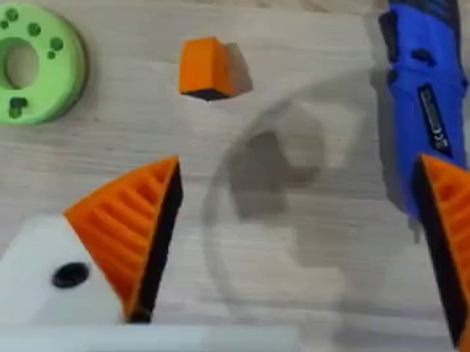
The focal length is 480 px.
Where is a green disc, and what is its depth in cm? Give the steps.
Location: (12, 23)
Edge pixels: (20, 3), (20, 123)
Size in pixels = 123 - 3 = 120 px
Actual size ≈ 8.6 cm
Depth = focal length * actual size / size in pixels = 480 * 8.6 / 120 = 34.4 cm
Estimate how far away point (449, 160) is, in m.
0.321
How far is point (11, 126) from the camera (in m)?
0.370
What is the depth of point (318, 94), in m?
0.365
